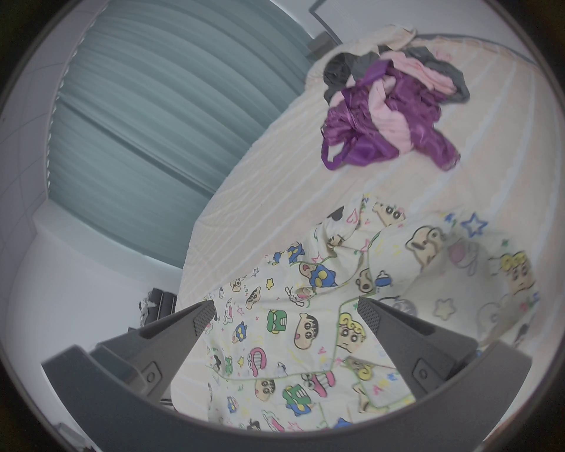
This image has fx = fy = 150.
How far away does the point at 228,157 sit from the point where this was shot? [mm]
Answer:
It's roughly 1309 mm from the lens.
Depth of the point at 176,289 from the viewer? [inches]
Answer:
The camera is 76.7 in from the point at 176,289.
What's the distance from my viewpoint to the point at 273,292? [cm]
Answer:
It's roughly 26.3 cm from the lens.
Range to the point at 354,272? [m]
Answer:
Roughly 0.174 m from the viewpoint.
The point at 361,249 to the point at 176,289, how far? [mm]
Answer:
About 2633 mm, straight-line.
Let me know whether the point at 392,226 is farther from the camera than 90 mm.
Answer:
Yes
